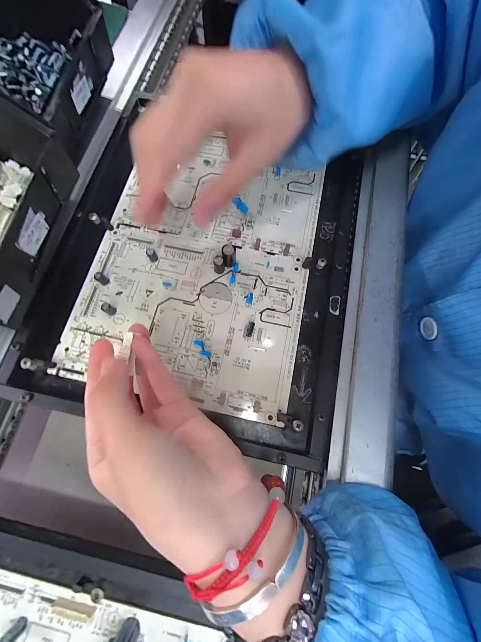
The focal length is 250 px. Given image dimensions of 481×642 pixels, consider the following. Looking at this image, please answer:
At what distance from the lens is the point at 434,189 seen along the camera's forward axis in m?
0.228

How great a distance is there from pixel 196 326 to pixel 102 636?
0.212 meters

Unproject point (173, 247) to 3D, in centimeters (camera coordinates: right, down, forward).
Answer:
(-6.4, -7.0, 24.3)

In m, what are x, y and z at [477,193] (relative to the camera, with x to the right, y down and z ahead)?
(0.190, -0.102, 0.204)

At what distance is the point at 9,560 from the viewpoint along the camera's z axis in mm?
175

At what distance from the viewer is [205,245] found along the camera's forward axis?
24.4 cm

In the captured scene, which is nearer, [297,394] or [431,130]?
[297,394]

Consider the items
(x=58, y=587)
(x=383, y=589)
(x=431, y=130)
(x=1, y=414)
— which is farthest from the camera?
(x=431, y=130)

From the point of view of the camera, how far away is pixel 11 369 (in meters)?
0.202

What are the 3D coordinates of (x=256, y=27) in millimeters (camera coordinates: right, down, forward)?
(10, -176, 153)

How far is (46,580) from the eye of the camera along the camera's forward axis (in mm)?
172

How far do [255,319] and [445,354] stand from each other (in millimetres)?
159

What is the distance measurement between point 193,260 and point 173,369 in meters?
0.103

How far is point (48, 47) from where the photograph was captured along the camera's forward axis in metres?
0.248

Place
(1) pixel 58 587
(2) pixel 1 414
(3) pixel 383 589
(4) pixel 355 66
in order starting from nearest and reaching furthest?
(3) pixel 383 589 < (4) pixel 355 66 < (1) pixel 58 587 < (2) pixel 1 414

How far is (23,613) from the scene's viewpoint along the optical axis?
6.55 inches

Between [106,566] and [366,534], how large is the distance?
0.164 meters

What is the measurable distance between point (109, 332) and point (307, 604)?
212 mm

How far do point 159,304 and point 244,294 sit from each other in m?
0.077

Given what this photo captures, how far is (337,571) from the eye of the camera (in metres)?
0.117

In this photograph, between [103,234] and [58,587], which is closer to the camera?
[58,587]

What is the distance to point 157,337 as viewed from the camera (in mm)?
218

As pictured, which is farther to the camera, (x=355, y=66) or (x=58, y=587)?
(x=58, y=587)
